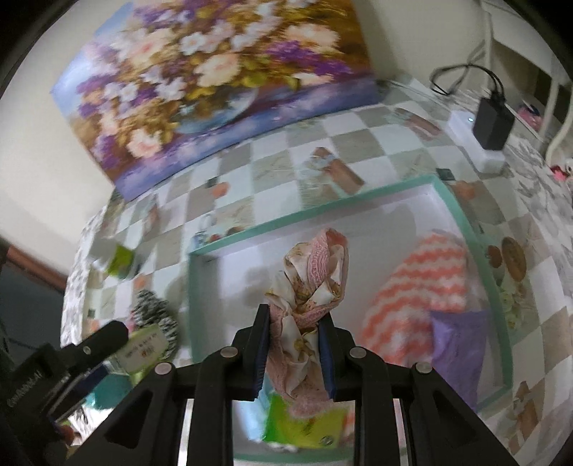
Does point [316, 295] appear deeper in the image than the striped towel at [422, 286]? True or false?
False.
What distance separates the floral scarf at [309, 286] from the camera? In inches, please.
Looks like 4.5 in.
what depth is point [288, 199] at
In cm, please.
Point [288, 199] sits about 26.4 cm away.
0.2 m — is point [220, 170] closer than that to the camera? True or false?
False.
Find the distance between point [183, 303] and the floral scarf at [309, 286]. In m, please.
Around 0.209 m, point to point.
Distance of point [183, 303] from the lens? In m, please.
Roughly 0.255 m from the viewpoint.
